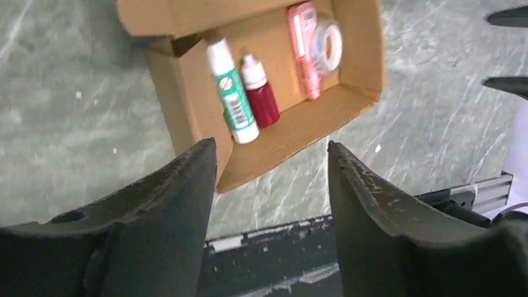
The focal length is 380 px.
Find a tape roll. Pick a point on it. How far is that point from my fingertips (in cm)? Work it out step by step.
Where the fingertips would meet: pixel (271, 148), depth ≈ 14.9 cm
Tape roll: pixel (328, 34), depth ≈ 33.2 cm
Ahead = object depth - fingertip depth = 33.2 - 14.9 = 18.3 cm
Right of the fingertips ≈ 4.2 cm
Down from the fingertips ≈ -7.7 cm
Straight-line distance = √(ahead² + right² + down²) = √(18.3² + 4.2² + (-7.7)²) = 20.3 cm
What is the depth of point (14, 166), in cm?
21.9
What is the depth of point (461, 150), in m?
0.597
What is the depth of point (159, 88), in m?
0.255
